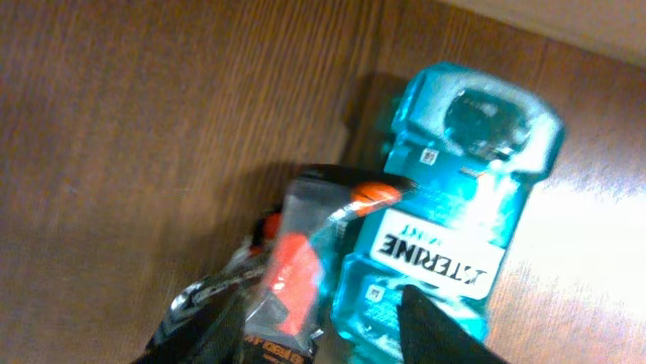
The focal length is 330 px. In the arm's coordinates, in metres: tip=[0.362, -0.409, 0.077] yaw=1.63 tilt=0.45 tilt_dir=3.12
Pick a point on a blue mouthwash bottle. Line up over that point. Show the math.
Blue mouthwash bottle: pixel (455, 192)
Spot straight below the gripper: (316, 273)
Offset right in the image ~ 0.061 m
Offset up in the image ~ 0.031 m
Image right, in the arm's axes = (cos(yaw), sin(yaw)) = (cos(1.63), sin(1.63)) = (-0.059, 0.998)
Image up, in the arm's axes = (-sin(yaw), cos(yaw)) = (-0.998, -0.059)
Move = offset right * image right + offset up * image up = 0.061 * (-0.059, 0.998) + 0.031 * (-0.998, -0.059) = (-0.035, 0.059) m
New position = tip + move = (0.362, -0.409) + (-0.035, 0.059) = (0.327, -0.350) m
Length of the move = sqrt((-0.035)**2 + 0.059**2) = 0.069 m
Lined up before the move (within 0.02 m)? 0.069 >= 0.02, so no
